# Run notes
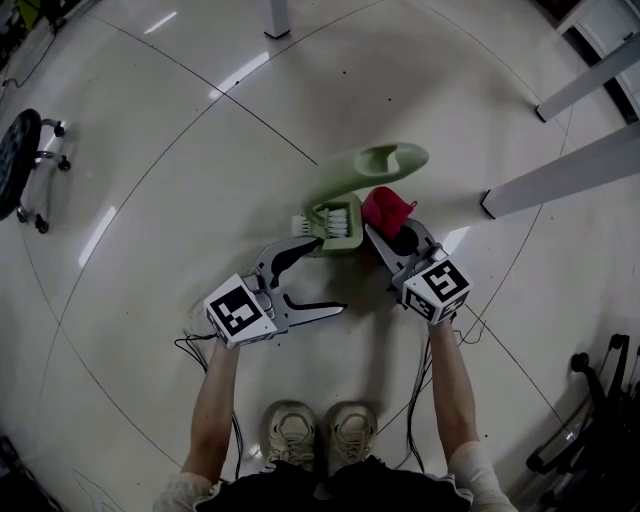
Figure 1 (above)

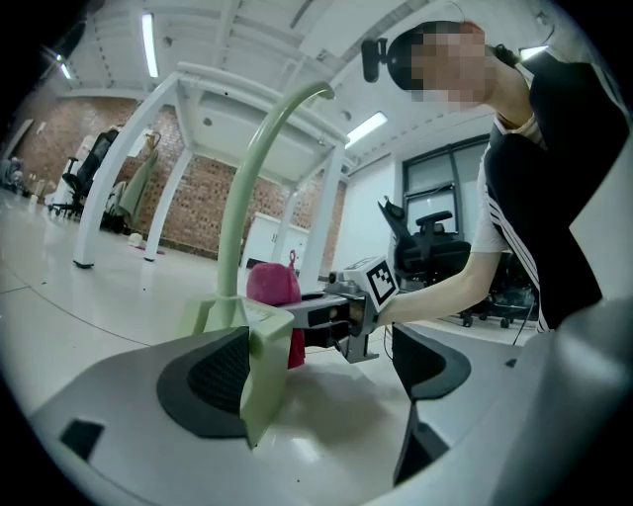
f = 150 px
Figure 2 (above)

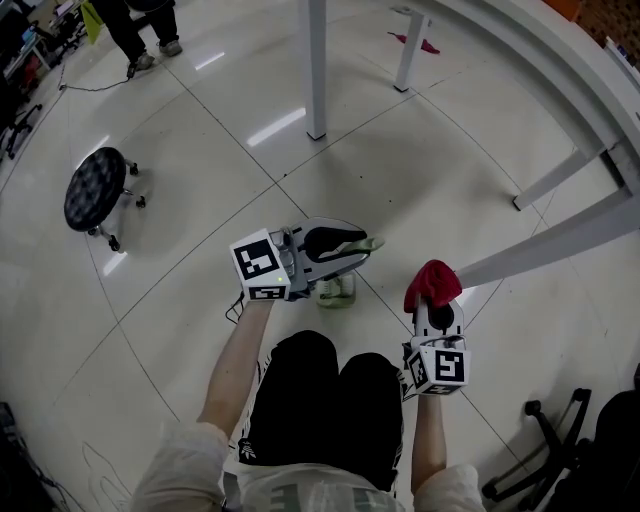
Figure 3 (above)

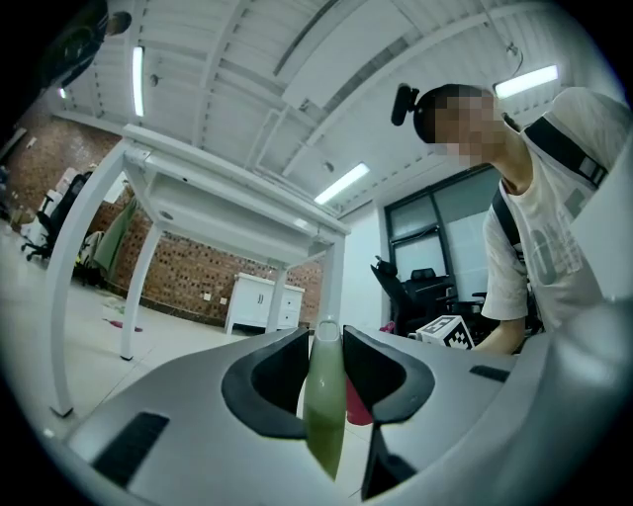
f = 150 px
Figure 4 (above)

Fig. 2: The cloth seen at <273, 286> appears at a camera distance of 0.17 metres.
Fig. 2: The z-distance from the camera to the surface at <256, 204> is 2.35 metres.
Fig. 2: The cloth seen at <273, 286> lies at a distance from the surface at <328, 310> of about 0.07 metres.
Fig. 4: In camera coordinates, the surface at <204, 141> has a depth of 1.94 metres.
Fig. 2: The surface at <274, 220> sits 2.06 metres from the camera.
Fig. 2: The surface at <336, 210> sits 3.32 metres from the camera.
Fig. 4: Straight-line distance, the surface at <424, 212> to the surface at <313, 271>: 2.39 metres.
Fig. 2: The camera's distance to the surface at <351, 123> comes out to 2.19 metres.
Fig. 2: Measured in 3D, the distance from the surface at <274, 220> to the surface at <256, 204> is 0.63 metres.
